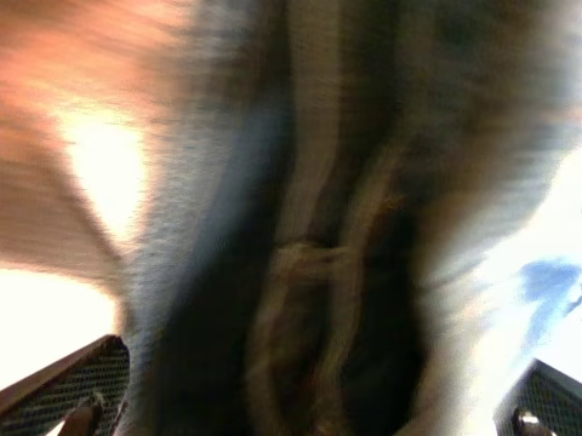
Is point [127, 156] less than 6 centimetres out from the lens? no
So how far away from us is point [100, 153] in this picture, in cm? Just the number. 8.2
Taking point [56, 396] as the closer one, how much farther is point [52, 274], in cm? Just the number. 2.4
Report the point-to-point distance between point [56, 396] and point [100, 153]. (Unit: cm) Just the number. 4.6
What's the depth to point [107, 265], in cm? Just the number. 9.9
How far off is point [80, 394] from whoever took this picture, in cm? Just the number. 7.9
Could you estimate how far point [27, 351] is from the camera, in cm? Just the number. 10.8
